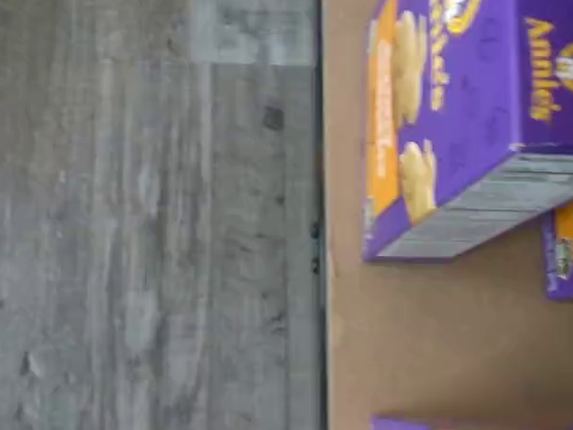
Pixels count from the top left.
Which lies at the greater depth: pixel (x=317, y=10) or pixel (x=528, y=416)?
Answer:
pixel (x=317, y=10)
Pixel (x=204, y=64) and pixel (x=545, y=281): which of them is farther from the lens?
Answer:
pixel (x=204, y=64)
What's the spatial distance between pixel (x=412, y=136) and pixel (x=545, y=281)? Roughly is fine.
Answer:
155 millimetres
I need to know which of pixel (x=412, y=136) and pixel (x=291, y=228) is farther from the camera.
Answer:
pixel (x=291, y=228)
Depth of pixel (x=124, y=394) from the viewer? Roughly is fine.
Answer:
429 millimetres
